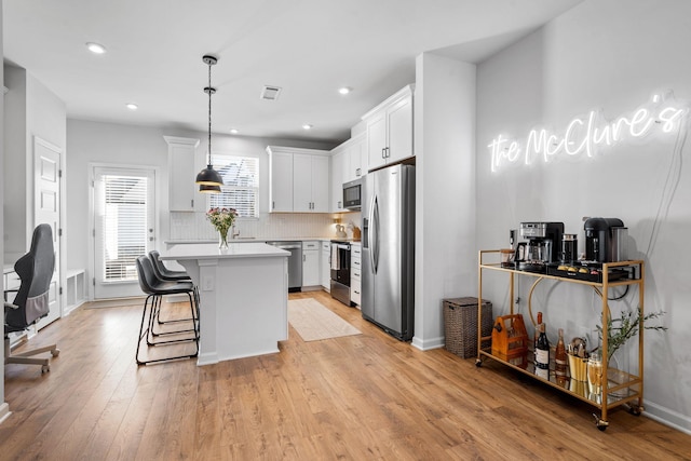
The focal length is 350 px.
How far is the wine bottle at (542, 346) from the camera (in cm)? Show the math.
Endpoints: (542, 323), (542, 369)
True size ≈ 32.0 cm
Size in the image = 369 - 323 = 46 px
Depth = focal length * true size / size in the image = 350 * 32.0 / 46 = 243.5 cm
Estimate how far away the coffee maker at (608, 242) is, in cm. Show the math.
Endpoints: (605, 217), (605, 262)
True size ≈ 27.7 cm
Size in the image = 262 - 217 = 45 px
Depth = focal length * true size / size in the image = 350 * 27.7 / 45 = 215.4 cm
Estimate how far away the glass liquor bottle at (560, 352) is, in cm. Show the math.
Endpoints: (560, 328), (561, 377)
True size ≈ 33.6 cm
Size in the image = sqrt((561 - 560)^2 + (377 - 328)^2) = 49 px
Depth = focal length * true size / size in the image = 350 * 33.6 / 49 = 240.0 cm
